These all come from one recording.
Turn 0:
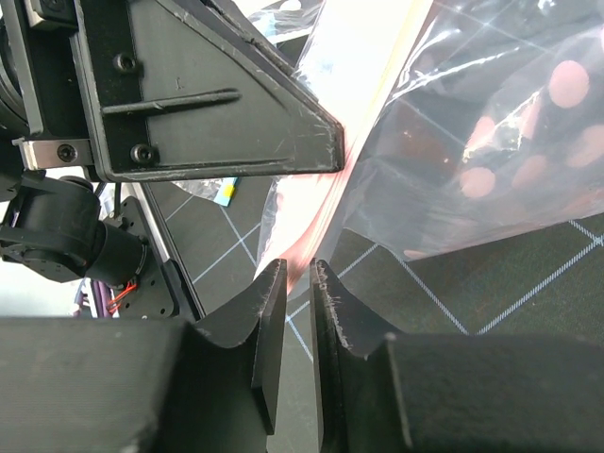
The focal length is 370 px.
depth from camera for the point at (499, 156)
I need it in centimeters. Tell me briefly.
That's 25.5 cm.
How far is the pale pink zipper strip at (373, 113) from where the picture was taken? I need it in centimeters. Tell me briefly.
Looks like 9.7 cm.
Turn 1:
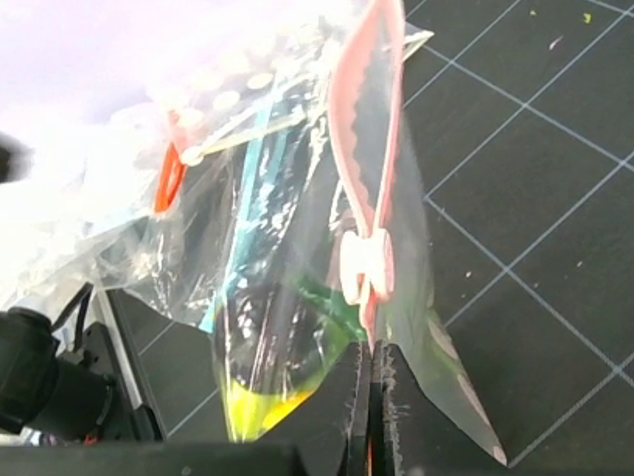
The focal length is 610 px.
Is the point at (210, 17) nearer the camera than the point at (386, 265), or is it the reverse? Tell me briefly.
The point at (386, 265), I think.
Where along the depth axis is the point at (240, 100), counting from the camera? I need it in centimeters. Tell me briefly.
Around 63.7 cm.
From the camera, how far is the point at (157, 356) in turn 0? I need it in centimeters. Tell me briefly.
Depth: 3.2 cm.
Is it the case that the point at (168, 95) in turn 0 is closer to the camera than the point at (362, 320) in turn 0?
no
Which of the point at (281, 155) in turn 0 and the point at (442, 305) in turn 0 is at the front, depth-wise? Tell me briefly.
I'd say the point at (281, 155) in turn 0.
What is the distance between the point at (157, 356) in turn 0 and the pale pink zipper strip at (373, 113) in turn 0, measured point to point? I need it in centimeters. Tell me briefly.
Straight line: 8.3 cm.
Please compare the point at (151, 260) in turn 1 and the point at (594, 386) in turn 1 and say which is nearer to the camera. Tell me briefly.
The point at (594, 386) in turn 1, by the look of it.
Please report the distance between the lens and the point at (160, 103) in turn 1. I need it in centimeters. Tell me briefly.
69.6 cm.
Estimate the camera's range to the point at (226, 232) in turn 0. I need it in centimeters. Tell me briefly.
Roughly 40.0 cm.
